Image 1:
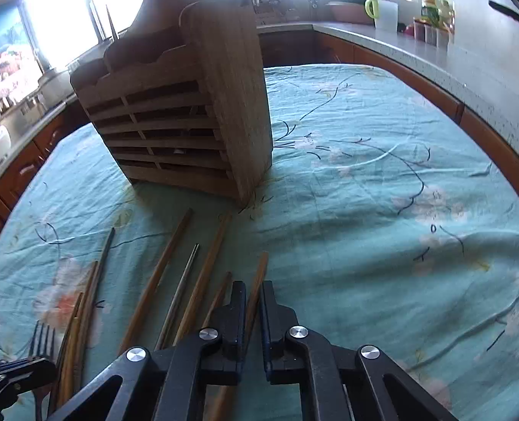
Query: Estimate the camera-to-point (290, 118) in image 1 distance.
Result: 25.1 centimeters
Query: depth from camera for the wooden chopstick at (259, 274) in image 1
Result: 13.2 centimeters
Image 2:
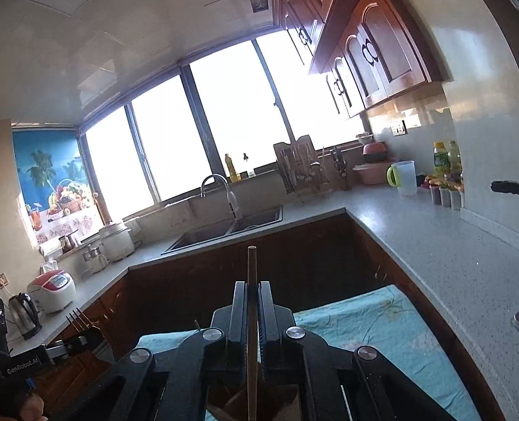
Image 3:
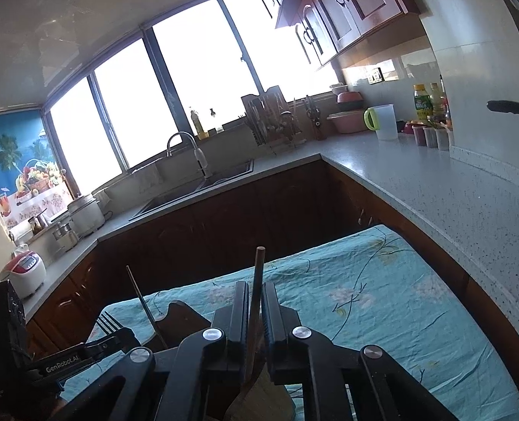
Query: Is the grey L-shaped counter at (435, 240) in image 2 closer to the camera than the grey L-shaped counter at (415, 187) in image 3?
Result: nope
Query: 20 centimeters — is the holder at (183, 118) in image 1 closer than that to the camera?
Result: yep
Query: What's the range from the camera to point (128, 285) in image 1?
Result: 14.0 centimeters
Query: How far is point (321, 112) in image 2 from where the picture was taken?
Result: 177.3 centimeters
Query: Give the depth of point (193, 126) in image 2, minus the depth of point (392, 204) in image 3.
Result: 142.2 centimeters
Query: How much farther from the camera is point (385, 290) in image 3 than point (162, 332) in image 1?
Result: 21.0 centimeters
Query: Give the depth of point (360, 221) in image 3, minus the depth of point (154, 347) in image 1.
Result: 66.7 centimeters
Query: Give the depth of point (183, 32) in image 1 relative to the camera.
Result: 8.5 centimeters
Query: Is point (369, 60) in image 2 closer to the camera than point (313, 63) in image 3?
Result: yep
